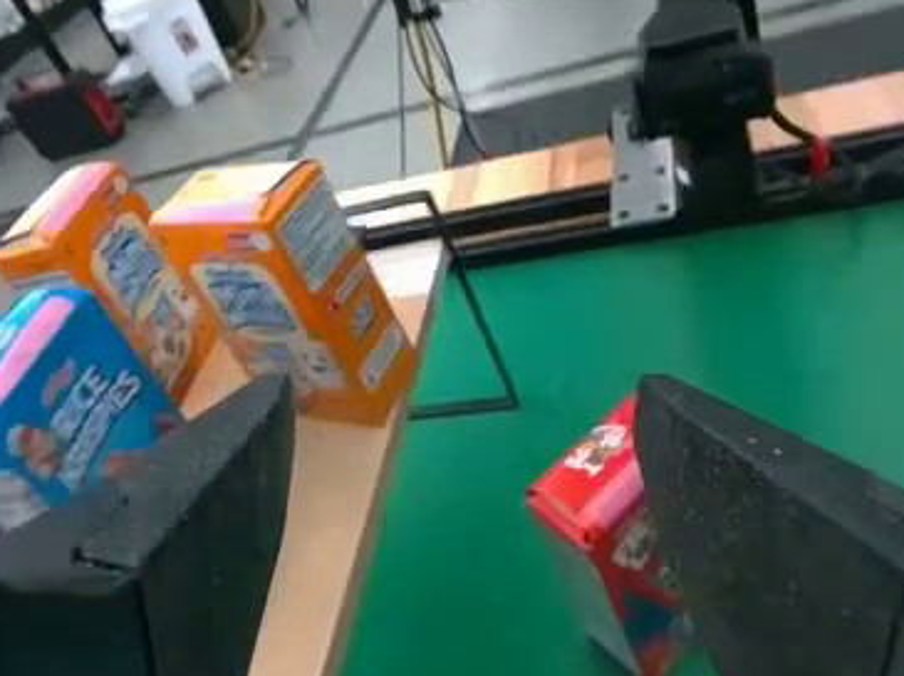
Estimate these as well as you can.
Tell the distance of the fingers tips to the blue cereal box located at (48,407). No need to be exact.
23 cm.

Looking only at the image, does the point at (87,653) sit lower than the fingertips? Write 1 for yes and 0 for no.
1.

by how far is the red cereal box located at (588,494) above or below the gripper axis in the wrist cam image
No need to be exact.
Down by 14 cm.

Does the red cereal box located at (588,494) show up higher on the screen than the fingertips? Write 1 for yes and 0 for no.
0.

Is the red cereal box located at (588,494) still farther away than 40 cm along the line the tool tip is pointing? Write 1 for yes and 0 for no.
0

